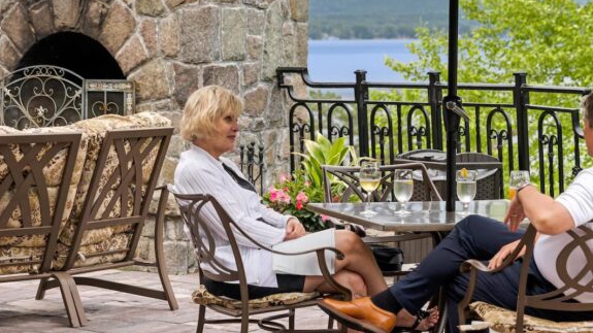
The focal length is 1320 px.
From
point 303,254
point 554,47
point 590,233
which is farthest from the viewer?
point 554,47

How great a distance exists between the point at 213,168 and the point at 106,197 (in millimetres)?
1973

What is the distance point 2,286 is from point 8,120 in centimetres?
190

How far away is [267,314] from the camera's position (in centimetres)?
782

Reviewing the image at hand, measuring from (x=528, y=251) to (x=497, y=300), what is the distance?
0.37 meters

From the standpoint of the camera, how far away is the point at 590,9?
25.2m

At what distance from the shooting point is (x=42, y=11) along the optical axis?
9.54 metres

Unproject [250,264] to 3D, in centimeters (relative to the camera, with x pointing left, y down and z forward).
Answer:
(18, 39, 525)

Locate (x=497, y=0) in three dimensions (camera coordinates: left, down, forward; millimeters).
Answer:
(-4055, -3348, 26443)

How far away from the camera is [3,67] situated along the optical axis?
9.81 m

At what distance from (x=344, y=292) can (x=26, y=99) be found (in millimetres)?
5104

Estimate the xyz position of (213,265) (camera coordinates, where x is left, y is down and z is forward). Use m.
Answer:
(0.33, 0.39, 5.26)

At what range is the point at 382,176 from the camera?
604 cm

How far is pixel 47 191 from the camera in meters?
6.82

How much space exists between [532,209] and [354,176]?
6.96ft

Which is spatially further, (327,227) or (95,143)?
(327,227)

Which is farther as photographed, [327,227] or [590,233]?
[327,227]

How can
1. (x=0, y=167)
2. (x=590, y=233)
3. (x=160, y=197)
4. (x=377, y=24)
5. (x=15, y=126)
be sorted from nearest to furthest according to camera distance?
(x=590, y=233) < (x=0, y=167) < (x=160, y=197) < (x=15, y=126) < (x=377, y=24)

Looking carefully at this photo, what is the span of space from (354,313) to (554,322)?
763 millimetres

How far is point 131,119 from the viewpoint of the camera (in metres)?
7.40

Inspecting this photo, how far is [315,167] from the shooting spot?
8675 mm

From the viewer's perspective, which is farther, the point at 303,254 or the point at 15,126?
the point at 15,126

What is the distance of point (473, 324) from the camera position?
464cm
